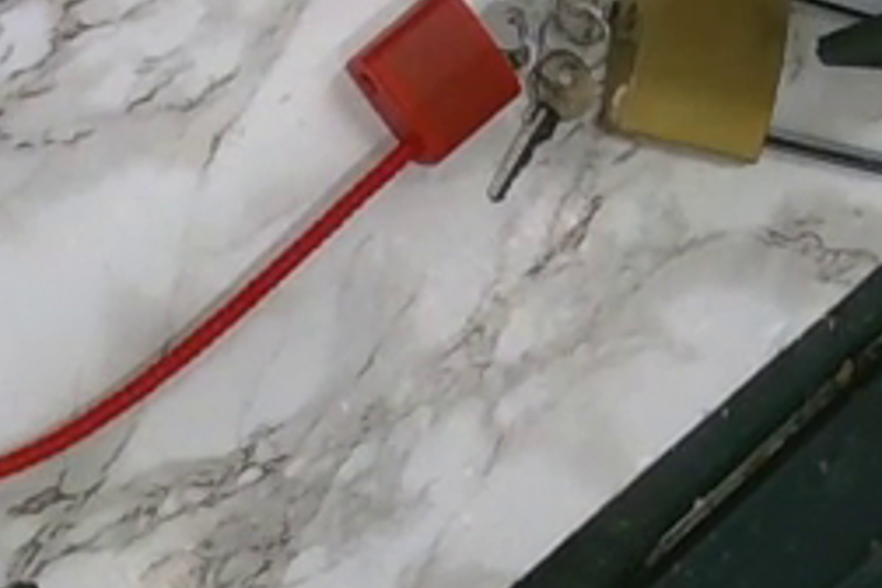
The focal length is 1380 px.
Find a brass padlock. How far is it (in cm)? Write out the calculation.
Location: (698, 54)
Edges: (616, 23), (781, 58)
Apparent size = √((781 - 616)² + (58 - 23)²) = 169 px
Real size ≈ 4.7 cm
Depth = focal length × real size / apparent size = 1380 × 4.7 / 169 = 38.4 cm
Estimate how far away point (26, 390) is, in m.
0.34
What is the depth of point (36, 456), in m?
0.34
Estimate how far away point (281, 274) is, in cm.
34.6
